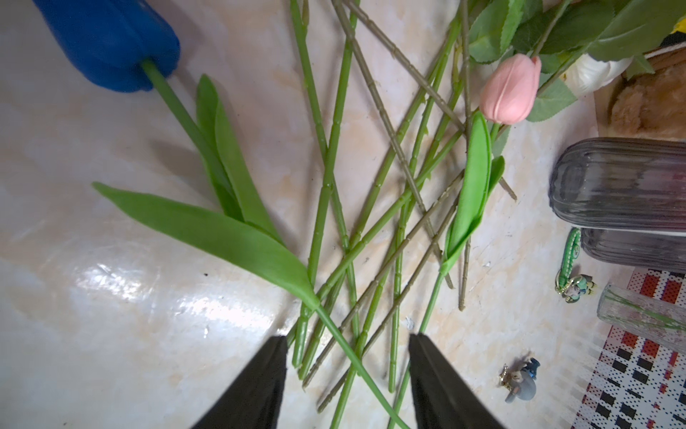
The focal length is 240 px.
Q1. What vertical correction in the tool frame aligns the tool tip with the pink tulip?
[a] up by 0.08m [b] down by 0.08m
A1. [a] up by 0.08m

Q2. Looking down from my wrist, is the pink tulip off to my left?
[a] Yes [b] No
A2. [b] No

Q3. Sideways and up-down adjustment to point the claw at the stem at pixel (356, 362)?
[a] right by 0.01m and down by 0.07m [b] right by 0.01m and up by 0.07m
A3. [a] right by 0.01m and down by 0.07m

